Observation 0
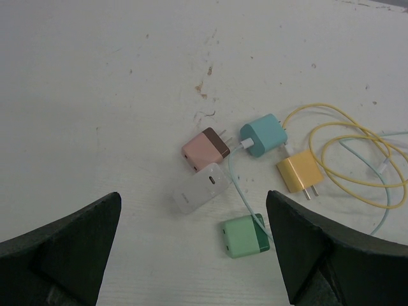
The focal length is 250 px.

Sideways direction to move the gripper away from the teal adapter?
Left

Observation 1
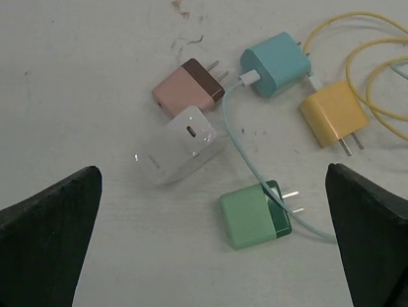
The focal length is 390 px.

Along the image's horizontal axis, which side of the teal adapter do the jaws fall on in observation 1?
Left

